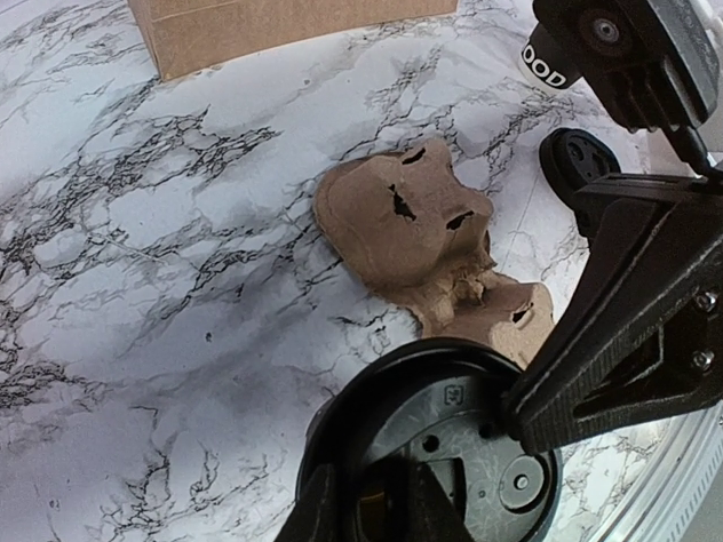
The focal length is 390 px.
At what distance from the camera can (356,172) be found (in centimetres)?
21.3

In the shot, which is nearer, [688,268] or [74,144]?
[688,268]

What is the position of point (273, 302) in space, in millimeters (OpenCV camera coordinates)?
(-50, 18, 216)

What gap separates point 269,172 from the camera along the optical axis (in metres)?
0.241

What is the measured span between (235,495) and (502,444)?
15.3 cm

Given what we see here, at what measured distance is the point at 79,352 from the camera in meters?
0.177

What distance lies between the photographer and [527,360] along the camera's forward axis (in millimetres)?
193

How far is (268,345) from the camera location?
20.8 centimetres

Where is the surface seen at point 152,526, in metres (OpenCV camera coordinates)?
(-0.115, 0.139, 0.158)

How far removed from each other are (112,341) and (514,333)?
0.730 feet

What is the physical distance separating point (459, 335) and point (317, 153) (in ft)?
0.493

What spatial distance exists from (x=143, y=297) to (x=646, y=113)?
0.241 m

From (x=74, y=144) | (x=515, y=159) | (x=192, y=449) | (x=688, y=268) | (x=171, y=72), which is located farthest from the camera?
(x=515, y=159)

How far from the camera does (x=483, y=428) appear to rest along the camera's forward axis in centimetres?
9.7

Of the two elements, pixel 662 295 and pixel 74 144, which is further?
pixel 74 144

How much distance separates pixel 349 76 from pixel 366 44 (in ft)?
0.165

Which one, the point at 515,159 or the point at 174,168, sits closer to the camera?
the point at 174,168

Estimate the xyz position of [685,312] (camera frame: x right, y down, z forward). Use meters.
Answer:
(0.097, 0.012, 0.087)

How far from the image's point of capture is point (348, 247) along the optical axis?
0.226 metres

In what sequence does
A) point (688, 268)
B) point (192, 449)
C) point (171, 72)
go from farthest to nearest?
point (171, 72) > point (192, 449) > point (688, 268)

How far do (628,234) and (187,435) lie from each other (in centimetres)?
21.6

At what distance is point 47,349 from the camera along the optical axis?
0.563ft

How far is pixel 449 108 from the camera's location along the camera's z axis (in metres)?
0.301
